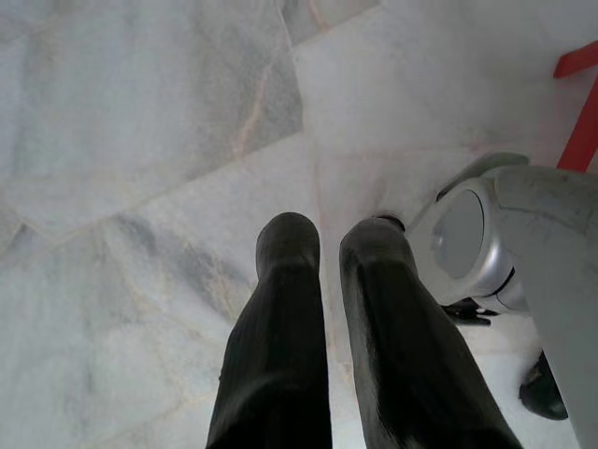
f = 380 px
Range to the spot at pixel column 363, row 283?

2.9 in

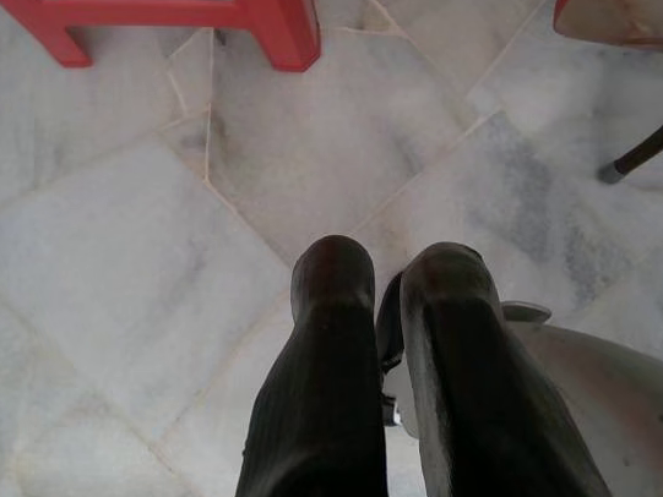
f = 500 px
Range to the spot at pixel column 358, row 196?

25.1 in

